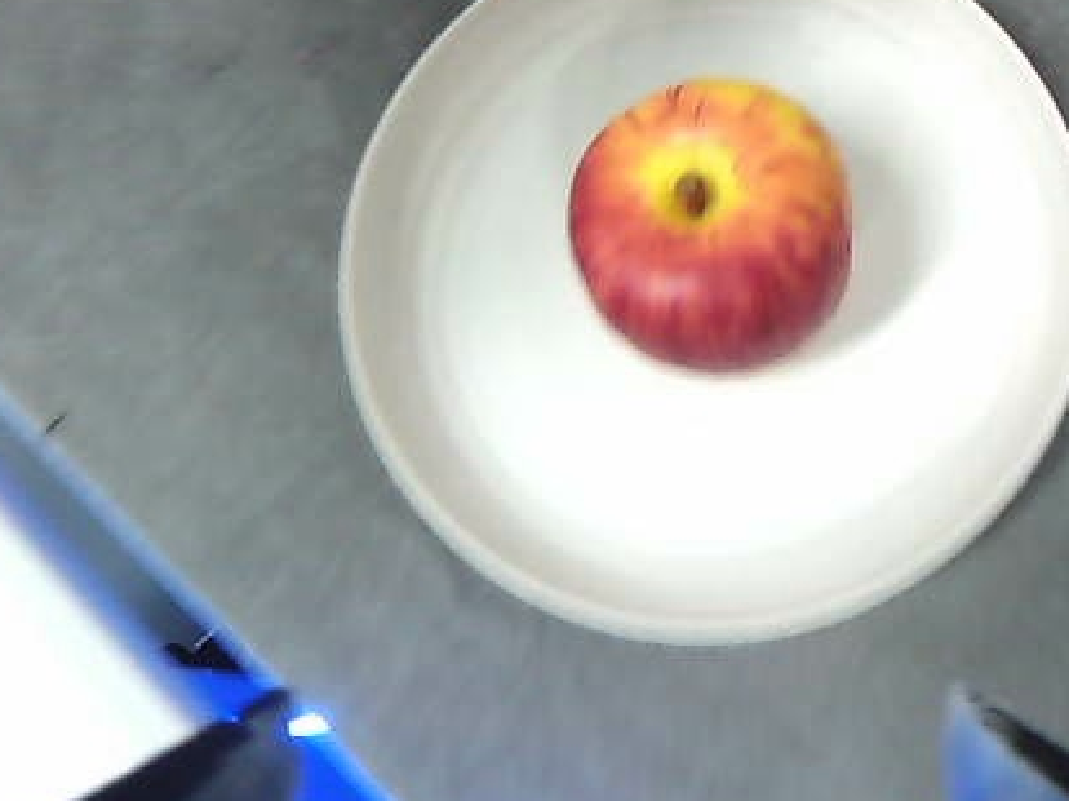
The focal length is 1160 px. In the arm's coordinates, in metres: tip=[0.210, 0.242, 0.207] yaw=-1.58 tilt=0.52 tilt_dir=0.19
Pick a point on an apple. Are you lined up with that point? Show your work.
Apple: at (706, 226)
Going straight down, the gripper lands at: (717, 683)
Gap right in the picture ≈ -0.001 m
Gap up in the picture ≈ 0.106 m
Picture right, in the arm's axes = (cos(yaw), sin(yaw)) = (cos(-1.58), sin(-1.58)) = (-0.009, -1.000)
Picture up, in the arm's axes = (-sin(yaw), cos(yaw)) = (1.000, -0.009)
Move = gap right · picture right + gap up · picture up = -0.001 · (-0.009, -1.000) + 0.106 · (1.000, -0.009) = (0.106, 0.000) m
New position = tip + move = (0.210, 0.242) + (0.106, 0.000) = (0.316, 0.242) m
Distance to move = √(0.106² + 0.000²) = 0.106 m
Lined up (within 0.02 m)? 0.106 ≥ 0.02, so no
